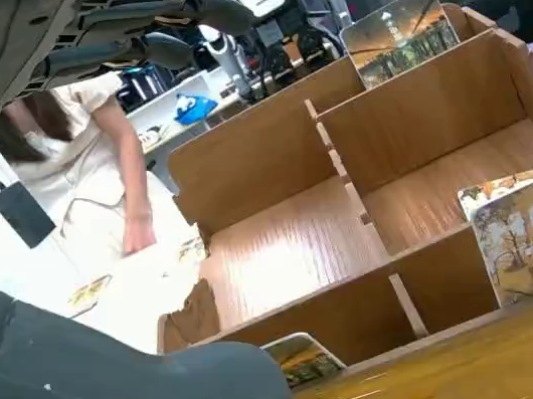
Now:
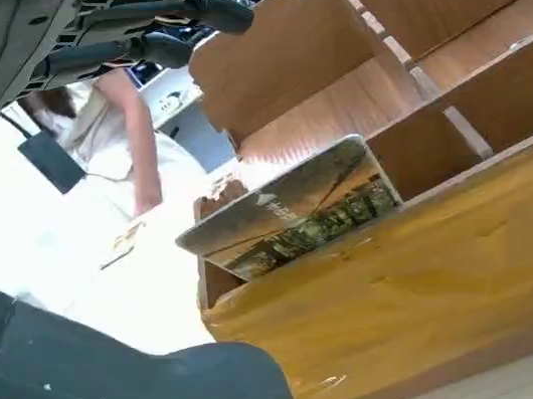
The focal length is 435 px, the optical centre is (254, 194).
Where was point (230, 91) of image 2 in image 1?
[204, 189]
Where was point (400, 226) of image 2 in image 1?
[341, 389]
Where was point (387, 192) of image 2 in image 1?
[331, 362]
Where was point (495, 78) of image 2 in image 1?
[434, 254]
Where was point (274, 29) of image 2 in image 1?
[249, 138]
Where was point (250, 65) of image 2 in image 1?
[225, 168]
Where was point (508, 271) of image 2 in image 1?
out of view
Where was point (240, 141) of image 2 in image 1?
[210, 236]
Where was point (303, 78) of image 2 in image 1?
[273, 184]
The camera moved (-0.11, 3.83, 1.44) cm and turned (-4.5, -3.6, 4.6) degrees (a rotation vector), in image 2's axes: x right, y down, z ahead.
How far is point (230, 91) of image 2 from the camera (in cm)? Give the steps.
Same point in image 1: (204, 189)
Lens distortion: small
Corrected for the turn = (204, 189) rotated by (4.5, 3.6, -4.6) degrees = (230, 158)
Shift in y = 158 - 91 = 67 px
Pixels from centre = 158 - 194 = -36 px
Depth = (focal length * move down - pixels from centre * move ahead) / shift = (435 * 3.83 - (-36) * 1.44) / 67 = (1666.05 - (-51.84)) / 67 = 1717.89 / 67 = 25.6 cm
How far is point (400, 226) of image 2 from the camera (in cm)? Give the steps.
Same point in image 1: (341, 389)
Lens distortion: small
Corrected for the turn = (341, 389) rotated by (4.5, 3.6, -4.6) degrees = (381, 343)
Shift in y = 343 - 226 = 117 px
Pixels from centre = 343 - 194 = 149 px
Depth = (focal length * move down - pixels from centre * move ahead) / shift = (435 * 3.83 - 149 * 1.44) / 117 = (1666.05 - 214.56) / 117 = 1451.49 / 117 = 12.4 cm
